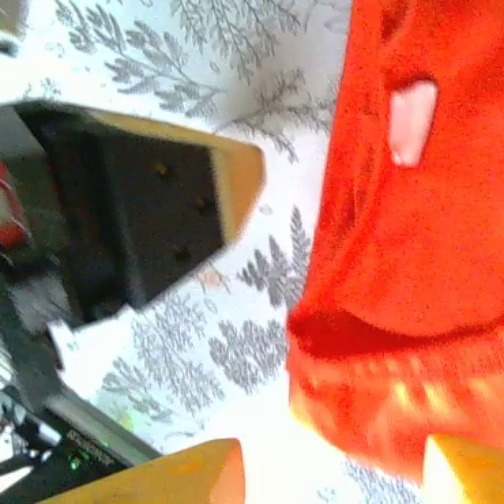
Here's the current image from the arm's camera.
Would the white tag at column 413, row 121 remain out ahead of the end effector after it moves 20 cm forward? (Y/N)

N

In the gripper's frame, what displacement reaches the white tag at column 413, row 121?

The gripper should go 0.028 m right, 0.039 m up and 0.110 m forward.

